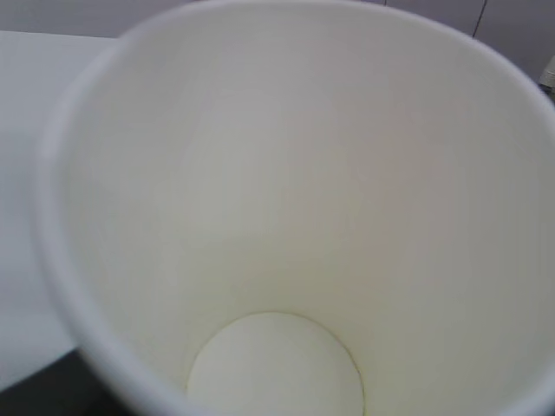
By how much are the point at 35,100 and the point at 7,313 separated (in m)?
0.21

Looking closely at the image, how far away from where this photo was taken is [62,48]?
424mm

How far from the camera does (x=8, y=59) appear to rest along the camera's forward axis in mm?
397

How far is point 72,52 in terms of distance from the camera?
419 millimetres

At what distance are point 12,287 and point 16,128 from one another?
0.15 metres

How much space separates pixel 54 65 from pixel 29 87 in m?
0.04

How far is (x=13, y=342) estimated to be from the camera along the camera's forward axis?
0.19 metres

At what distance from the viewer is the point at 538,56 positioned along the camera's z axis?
4.369 ft

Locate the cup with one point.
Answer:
(286, 217)

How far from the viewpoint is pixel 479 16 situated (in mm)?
1259

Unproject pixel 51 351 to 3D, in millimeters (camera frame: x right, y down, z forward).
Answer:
(-101, 71, 193)

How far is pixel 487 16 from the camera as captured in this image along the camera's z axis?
4.135ft

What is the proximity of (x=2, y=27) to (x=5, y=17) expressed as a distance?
14 millimetres

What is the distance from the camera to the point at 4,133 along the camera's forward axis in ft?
1.02

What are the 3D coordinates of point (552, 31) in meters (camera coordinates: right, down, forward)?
(0.817, -0.482, 1.276)
